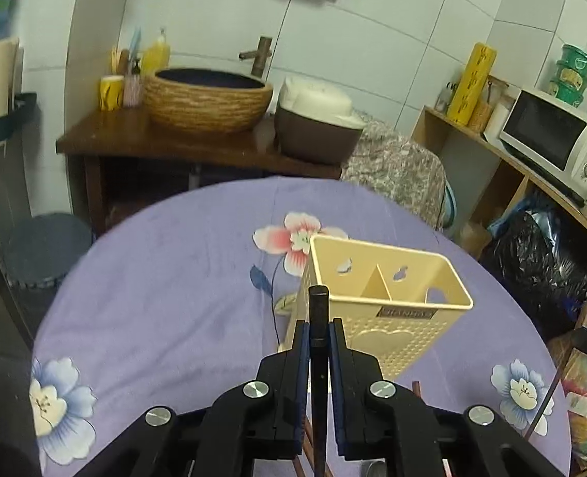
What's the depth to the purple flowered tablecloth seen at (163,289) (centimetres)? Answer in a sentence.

It's roughly 36.5 centimeters from the lens.

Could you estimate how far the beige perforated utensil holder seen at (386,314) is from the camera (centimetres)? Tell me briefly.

About 22.9 centimeters from the camera.

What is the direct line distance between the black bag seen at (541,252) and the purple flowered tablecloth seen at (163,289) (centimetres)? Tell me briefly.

Straight line: 88.1 centimeters.

